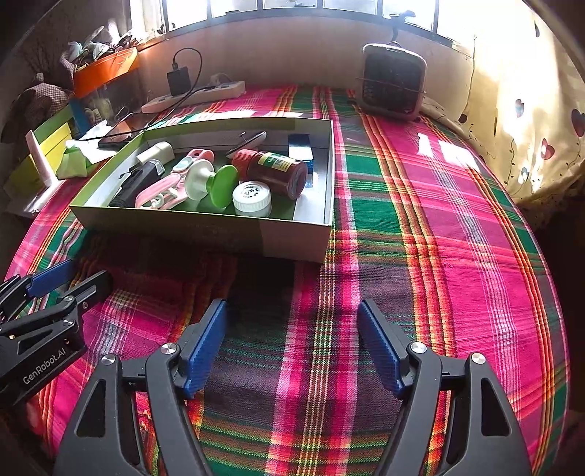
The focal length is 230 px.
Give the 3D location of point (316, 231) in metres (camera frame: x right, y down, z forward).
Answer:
(0.014, -0.008, 0.118)

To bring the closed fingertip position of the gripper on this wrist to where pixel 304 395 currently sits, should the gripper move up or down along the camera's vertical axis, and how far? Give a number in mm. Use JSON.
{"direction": "down", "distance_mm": 37}

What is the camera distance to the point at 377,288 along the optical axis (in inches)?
5.12

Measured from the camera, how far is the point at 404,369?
0.06 m

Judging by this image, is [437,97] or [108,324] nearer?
[108,324]

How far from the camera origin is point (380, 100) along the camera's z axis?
0.30m

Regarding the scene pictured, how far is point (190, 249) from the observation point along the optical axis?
147mm

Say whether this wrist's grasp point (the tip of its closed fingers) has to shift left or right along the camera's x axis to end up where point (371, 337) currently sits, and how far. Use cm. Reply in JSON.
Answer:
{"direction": "right", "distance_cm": 3.5}

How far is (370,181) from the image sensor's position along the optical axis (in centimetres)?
19.6

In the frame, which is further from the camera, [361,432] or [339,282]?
[339,282]

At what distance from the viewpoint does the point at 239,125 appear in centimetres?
21.3

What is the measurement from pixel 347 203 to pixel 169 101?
0.48m

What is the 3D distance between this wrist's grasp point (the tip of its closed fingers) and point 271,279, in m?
0.02

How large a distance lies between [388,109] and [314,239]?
327mm

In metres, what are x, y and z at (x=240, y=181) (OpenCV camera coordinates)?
(-0.039, -0.049, 0.165)

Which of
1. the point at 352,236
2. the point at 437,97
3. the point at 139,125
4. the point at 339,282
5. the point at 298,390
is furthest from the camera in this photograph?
the point at 437,97

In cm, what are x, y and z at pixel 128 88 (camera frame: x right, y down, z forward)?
(-48.0, -46.3, 40.5)

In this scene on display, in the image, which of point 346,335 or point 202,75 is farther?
point 202,75

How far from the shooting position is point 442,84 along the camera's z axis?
1.157 ft

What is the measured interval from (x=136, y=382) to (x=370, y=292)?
5.09 inches

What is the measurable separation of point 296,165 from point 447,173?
0.658ft

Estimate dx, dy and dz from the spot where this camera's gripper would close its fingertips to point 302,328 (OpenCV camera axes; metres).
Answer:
(0.005, 0.008, -0.013)

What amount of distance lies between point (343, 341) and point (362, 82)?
37.8cm

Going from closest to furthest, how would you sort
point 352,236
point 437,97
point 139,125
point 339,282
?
1. point 339,282
2. point 352,236
3. point 139,125
4. point 437,97

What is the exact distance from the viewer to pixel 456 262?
13.9cm

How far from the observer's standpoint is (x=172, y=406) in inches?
1.75

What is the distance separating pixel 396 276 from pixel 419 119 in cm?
38.7
